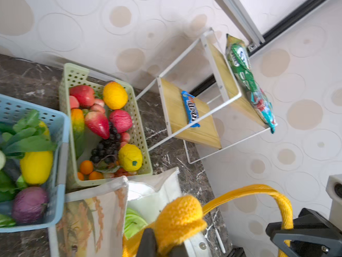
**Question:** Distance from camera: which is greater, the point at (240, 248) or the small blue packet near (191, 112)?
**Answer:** the point at (240, 248)

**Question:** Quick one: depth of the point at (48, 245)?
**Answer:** 31.4 centimeters

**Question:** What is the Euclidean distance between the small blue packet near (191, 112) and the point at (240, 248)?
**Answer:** 64.4 centimeters

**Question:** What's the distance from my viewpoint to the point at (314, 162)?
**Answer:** 65.7 centimeters

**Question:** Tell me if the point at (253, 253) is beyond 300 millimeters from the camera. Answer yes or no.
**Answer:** yes

